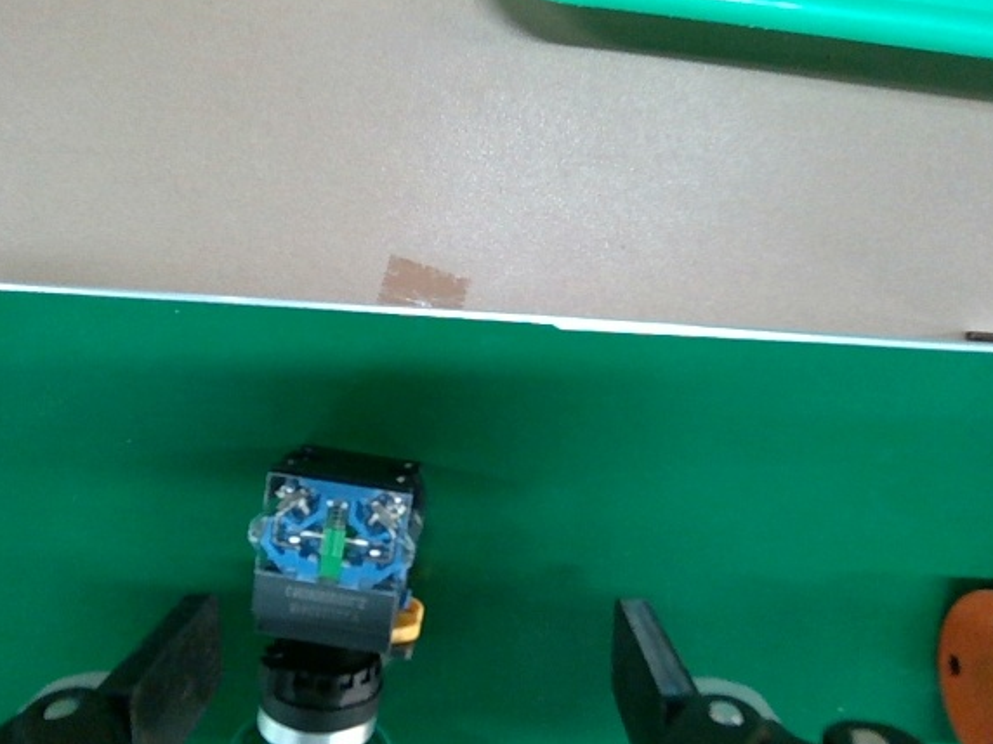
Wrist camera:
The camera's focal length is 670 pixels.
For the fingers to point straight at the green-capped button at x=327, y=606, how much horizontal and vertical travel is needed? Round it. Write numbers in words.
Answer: Left two centimetres; up one centimetre.
